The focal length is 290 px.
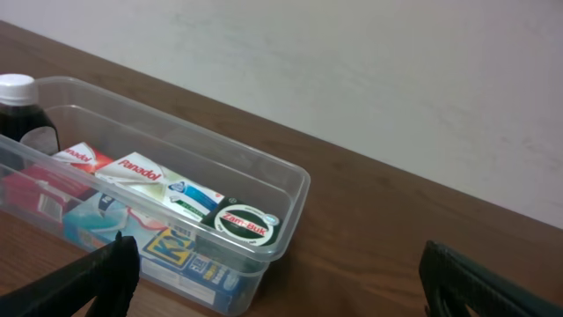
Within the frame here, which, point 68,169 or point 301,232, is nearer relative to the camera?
point 68,169

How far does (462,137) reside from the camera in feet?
1.759

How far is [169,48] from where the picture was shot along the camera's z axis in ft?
2.084

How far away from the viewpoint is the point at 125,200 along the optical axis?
24.1cm

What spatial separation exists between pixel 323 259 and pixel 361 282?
0.159 feet

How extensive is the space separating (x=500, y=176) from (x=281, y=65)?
1.570 feet

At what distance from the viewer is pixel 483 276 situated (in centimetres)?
6.9

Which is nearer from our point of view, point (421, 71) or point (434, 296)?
point (434, 296)

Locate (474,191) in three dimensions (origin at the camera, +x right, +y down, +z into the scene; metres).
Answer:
(0.396, 0.069, 0.572)

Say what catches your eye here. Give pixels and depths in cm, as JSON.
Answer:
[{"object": "plain pale wall", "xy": [352, 70], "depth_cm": 54.1}]

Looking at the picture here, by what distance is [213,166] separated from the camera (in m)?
0.342

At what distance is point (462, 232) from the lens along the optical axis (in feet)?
1.516

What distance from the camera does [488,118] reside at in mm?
511

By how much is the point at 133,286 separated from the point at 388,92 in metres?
0.540

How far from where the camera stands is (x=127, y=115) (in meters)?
0.339

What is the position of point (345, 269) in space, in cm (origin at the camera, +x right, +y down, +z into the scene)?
(7.8, 13.2, 33.4)

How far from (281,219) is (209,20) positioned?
0.456m

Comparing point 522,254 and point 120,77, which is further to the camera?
point 120,77
